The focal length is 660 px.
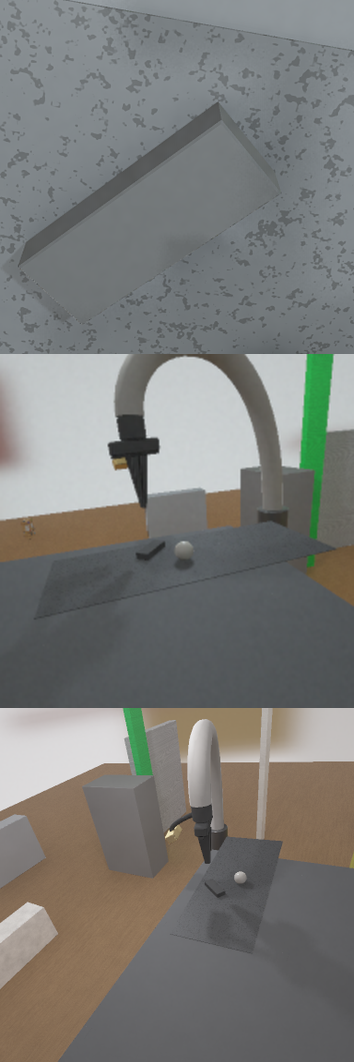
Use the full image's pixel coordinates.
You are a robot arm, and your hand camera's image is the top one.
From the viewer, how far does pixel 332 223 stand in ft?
0.72

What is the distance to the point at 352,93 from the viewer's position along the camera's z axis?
199 mm

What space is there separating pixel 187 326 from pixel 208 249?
3.4cm

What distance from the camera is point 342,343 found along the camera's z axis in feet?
0.80

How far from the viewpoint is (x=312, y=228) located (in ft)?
0.72

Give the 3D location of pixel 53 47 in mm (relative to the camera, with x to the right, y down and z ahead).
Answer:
(-36, -38, 191)

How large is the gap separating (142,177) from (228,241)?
46 millimetres

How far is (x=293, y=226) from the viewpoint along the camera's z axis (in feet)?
0.72

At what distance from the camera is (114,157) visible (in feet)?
0.68

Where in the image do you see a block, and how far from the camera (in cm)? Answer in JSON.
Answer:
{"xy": [150, 216], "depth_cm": 19.9}

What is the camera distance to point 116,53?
19.2 cm

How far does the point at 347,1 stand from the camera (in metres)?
0.19

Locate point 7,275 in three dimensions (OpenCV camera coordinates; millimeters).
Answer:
(-59, 34, 228)
